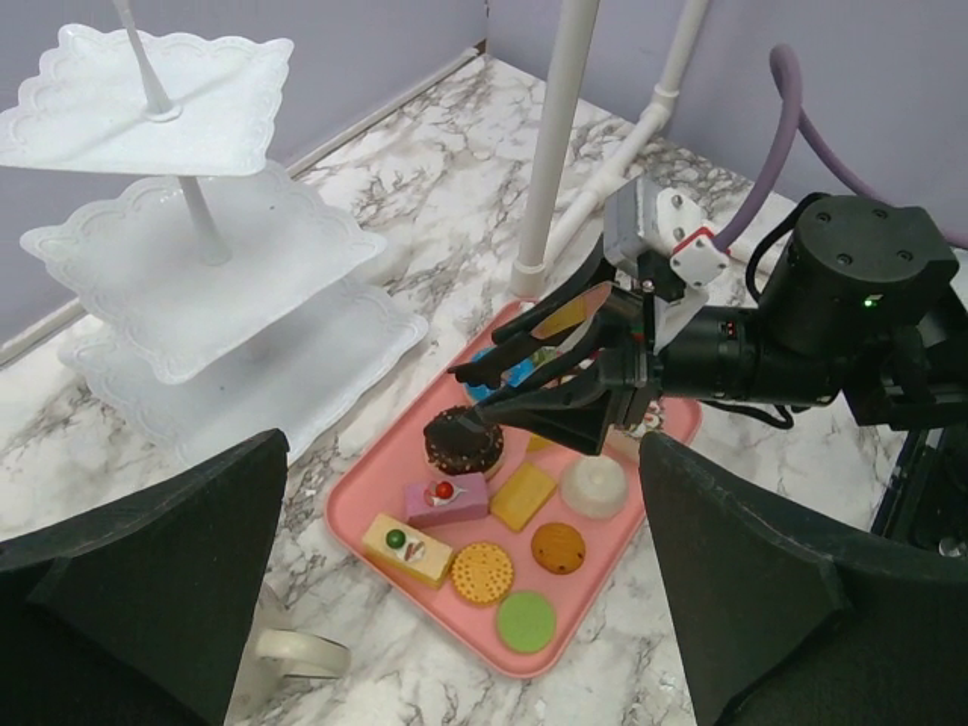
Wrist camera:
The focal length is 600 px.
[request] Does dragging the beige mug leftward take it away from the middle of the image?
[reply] Yes.
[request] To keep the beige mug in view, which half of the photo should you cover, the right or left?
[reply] Right.
